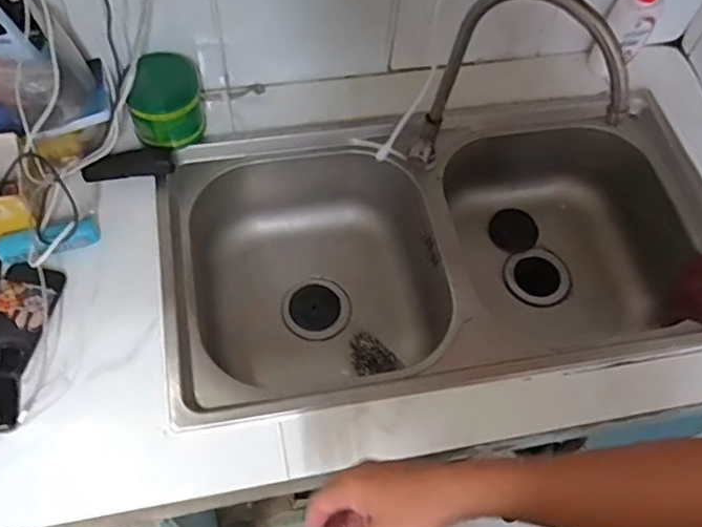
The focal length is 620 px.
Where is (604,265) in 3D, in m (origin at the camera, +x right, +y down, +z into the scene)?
(0.401, 0.005, 0.999)

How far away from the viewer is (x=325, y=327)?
940 millimetres

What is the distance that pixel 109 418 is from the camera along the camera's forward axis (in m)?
0.696

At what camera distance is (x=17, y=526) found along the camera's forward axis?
0.631 meters

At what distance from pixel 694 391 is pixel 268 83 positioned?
69.4 cm

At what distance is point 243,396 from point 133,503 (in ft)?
0.545

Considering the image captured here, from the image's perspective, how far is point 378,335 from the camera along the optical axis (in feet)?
3.059

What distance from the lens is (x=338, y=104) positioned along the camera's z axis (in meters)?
0.960

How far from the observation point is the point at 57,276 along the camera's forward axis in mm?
751

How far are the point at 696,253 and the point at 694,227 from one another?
3.8cm

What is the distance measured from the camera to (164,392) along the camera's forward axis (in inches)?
27.92

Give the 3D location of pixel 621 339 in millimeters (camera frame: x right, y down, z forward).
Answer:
(349, 100, 812)

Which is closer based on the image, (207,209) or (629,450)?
(629,450)

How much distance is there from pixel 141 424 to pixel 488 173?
2.410 ft

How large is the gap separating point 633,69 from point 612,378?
1.664 feet

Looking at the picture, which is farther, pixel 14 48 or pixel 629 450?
pixel 14 48

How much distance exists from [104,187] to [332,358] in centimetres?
40.3

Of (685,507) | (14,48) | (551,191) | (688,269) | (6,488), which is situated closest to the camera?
(685,507)

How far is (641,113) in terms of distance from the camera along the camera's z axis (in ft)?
3.120

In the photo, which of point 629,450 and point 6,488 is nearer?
point 629,450

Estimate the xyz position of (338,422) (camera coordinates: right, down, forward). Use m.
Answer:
(-0.015, 0.181, 0.697)

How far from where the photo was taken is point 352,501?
0.492 meters

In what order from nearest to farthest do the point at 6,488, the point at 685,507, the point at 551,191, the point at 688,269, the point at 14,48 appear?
the point at 685,507 < the point at 6,488 < the point at 14,48 < the point at 688,269 < the point at 551,191
